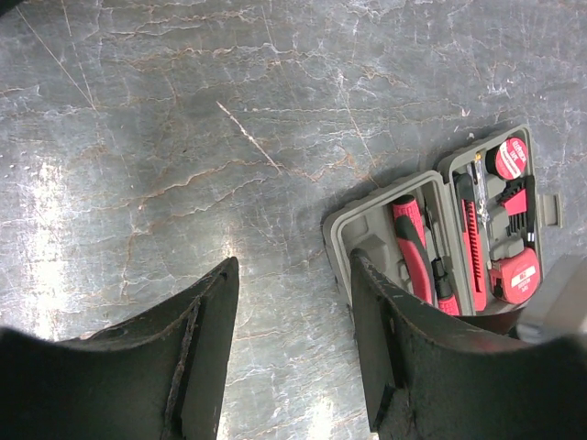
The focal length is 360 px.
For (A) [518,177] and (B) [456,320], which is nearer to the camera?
(B) [456,320]

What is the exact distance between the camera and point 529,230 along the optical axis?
1.302 ft

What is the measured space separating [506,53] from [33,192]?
1.399 ft

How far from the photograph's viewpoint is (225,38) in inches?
9.45

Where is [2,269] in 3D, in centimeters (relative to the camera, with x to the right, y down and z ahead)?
(-17.3, 2.8, 20.7)

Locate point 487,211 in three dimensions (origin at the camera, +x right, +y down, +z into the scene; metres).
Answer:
(0.192, -0.010, 0.364)

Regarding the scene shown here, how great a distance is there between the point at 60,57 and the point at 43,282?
0.134m

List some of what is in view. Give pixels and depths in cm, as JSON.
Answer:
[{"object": "case", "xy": [341, 238], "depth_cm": 28.4}, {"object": "red tape measure", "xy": [514, 275], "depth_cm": 38.6}]

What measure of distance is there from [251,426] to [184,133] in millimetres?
243

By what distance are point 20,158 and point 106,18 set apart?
0.095 metres

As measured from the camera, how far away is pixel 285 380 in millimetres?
308

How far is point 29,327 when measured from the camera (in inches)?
8.58

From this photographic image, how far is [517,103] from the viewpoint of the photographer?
0.382 meters

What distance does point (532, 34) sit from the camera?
37.4 cm

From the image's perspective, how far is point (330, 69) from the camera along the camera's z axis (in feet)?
0.913

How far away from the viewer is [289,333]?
0.302 meters

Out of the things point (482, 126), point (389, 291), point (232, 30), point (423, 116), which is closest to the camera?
point (389, 291)
